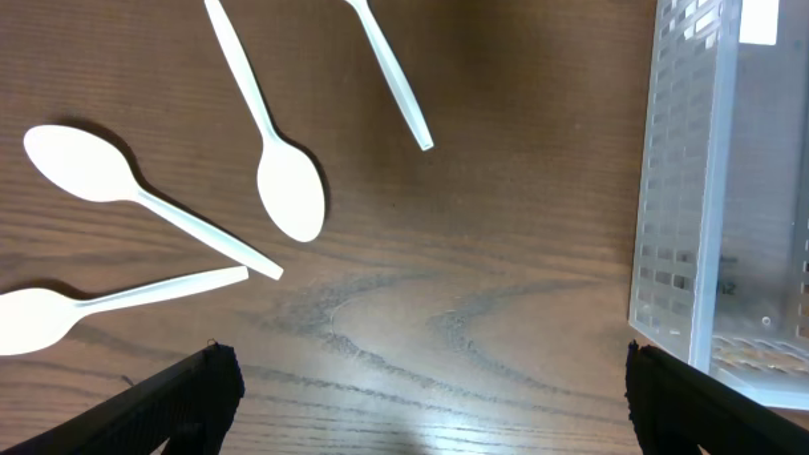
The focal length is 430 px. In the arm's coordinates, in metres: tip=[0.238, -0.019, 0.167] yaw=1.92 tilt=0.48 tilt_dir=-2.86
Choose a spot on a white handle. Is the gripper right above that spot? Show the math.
White handle: pixel (202, 230)
Where the gripper would land: (418, 277)
Error right in the image ≈ -0.138 m
Error up in the image ≈ 0.028 m
Image right, in the arm's axes = (cos(yaw), sin(yaw)) = (cos(1.92), sin(1.92)) = (-0.342, 0.940)
Image up, in the arm's axes = (-sin(yaw), cos(yaw)) = (-0.940, -0.342)
Move = error right × image right + error up × image up = -0.138 × (-0.342, 0.940) + 0.028 × (-0.940, -0.342) = (0.021, -0.139) m
Target = tip + move = (0.238, -0.019) + (0.021, -0.139) = (0.259, -0.158) m
Distance to move = √(0.021² + (-0.139)²) = 0.141 m
Lined up (within 0.02 m)? 0.141 ≥ 0.02, so no
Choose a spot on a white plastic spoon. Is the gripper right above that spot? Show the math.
White plastic spoon: pixel (40, 314)
Where the gripper would land: (418, 277)
Error right in the image ≈ -0.238 m
Error up in the image ≈ -0.025 m
Image right, in the arm's axes = (cos(yaw), sin(yaw)) = (cos(1.92), sin(1.92)) = (-0.342, 0.940)
Image up, in the arm's axes = (-sin(yaw), cos(yaw)) = (-0.940, -0.342)
Move = error right × image right + error up × image up = -0.238 × (-0.342, 0.940) + (-0.025) × (-0.940, -0.342) = (0.105, -0.215) m
Target = tip + move = (0.238, -0.019) + (0.105, -0.215) = (0.343, -0.234) m
Distance to move = √(0.105² + (-0.215)²) = 0.239 m
Lined up (within 0.02 m)? 0.239 ≥ 0.02, so no
